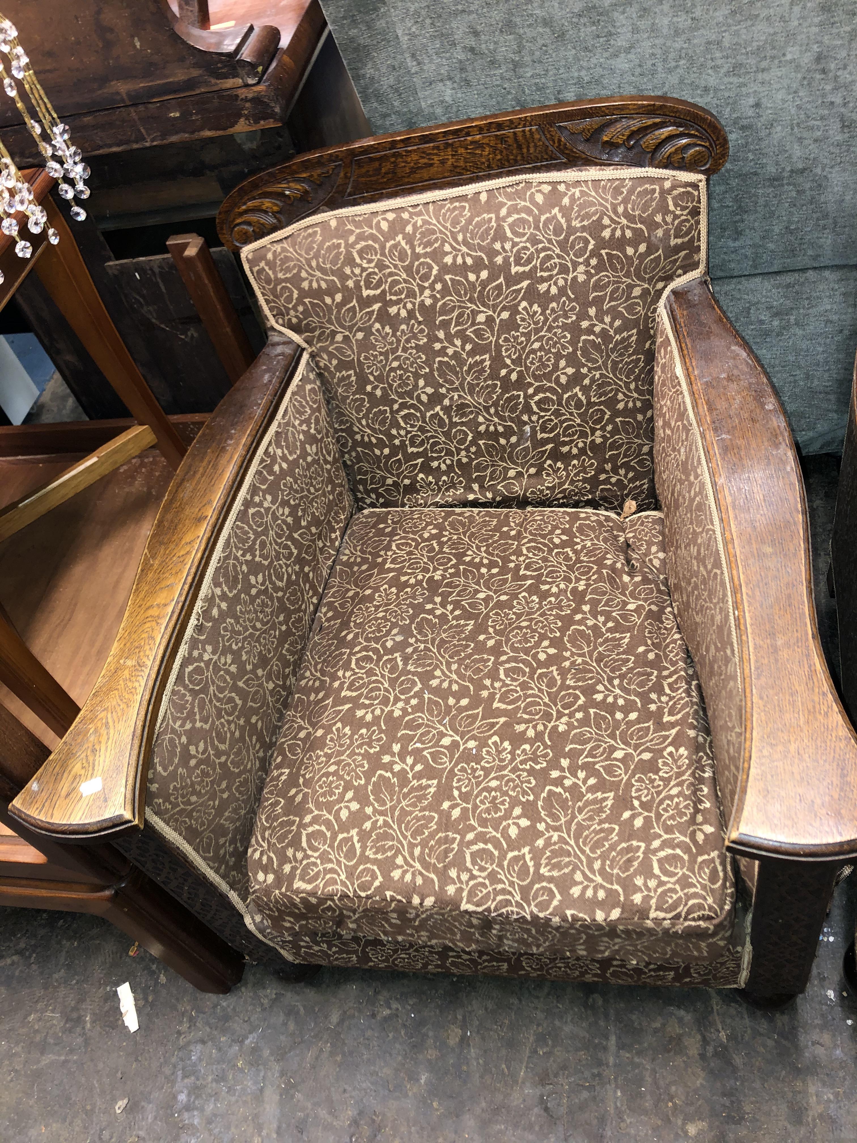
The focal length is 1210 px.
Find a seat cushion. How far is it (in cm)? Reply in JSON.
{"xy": [496, 745], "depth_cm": 136.8}
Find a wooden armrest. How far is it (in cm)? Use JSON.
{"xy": [153, 622], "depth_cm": 130.9}
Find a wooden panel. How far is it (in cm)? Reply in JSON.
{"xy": [478, 158], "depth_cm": 142.1}
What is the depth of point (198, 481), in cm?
141.8
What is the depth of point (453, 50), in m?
1.53
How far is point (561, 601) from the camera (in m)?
1.49
